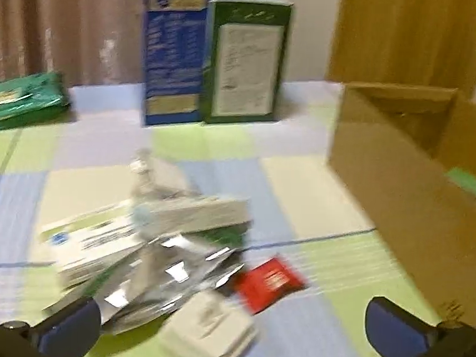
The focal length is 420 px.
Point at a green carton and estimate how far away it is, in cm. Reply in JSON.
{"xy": [246, 62], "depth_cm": 60.1}
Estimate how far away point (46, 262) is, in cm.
38.8
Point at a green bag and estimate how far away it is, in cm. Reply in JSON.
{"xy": [7, 107], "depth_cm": 56.2}
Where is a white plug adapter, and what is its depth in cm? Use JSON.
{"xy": [210, 335], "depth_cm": 31.3}
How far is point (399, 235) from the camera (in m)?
0.432
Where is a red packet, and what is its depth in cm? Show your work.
Position in the image: (271, 284)
Endpoints: (240, 298), (293, 270)
Apparent size = √((293 − 240)² + (298 − 270)²) = 60 px
Real size ≈ 5.9 cm
Depth = focal length × real size / apparent size = 420 × 5.9 / 60 = 41.3 cm
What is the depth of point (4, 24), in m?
1.222
